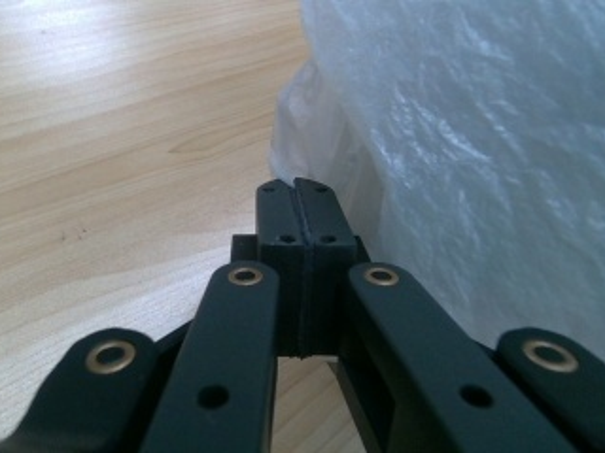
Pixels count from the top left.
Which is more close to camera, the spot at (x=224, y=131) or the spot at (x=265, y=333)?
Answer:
The spot at (x=265, y=333).
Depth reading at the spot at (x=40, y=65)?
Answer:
25.9 centimeters.
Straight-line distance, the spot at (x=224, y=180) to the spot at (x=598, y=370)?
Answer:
22.6 centimeters.
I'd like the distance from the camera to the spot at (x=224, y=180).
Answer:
26.1 centimeters.
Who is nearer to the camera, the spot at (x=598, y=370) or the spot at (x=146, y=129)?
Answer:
The spot at (x=598, y=370).
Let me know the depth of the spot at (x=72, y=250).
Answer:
20.7 centimeters.
